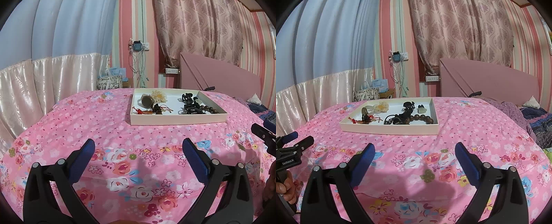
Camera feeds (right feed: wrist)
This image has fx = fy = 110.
Operator: How far does the pink headboard @ (491,81) lie from the point of view of this shot? Use cm.
Robot: 97.9 centimetres
Operator: Which is further into the scene, the point at (406,115) or the shallow white tray @ (388,130)?
Robot: the point at (406,115)
Operator: Give me the depth of the pink bedspread @ (466,131). Use cm.
Robot: 27.7 centimetres
Operator: What's the camera's distance to the point at (372,182)? Use cm.
Robot: 14.9 centimetres
Operator: How far back from the lens is the point at (433,188)? Use cm.
Robot: 14.0 centimetres
